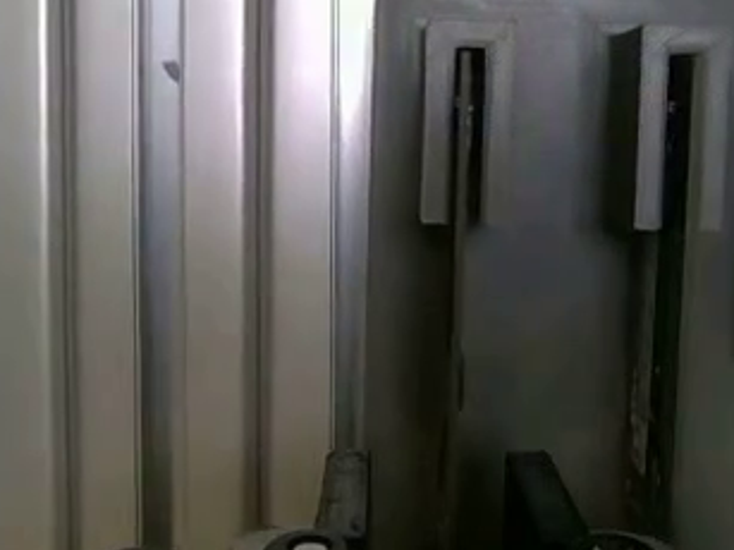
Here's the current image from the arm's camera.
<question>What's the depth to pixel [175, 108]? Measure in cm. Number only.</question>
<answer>19.1</answer>
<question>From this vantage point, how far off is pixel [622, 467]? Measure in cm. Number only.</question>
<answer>18.8</answer>
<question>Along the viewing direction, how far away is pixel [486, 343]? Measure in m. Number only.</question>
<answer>0.186</answer>
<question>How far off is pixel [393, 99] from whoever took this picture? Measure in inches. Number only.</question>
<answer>7.1</answer>
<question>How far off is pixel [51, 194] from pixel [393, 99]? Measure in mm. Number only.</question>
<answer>73</answer>
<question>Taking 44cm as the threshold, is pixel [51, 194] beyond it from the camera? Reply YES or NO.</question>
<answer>NO</answer>
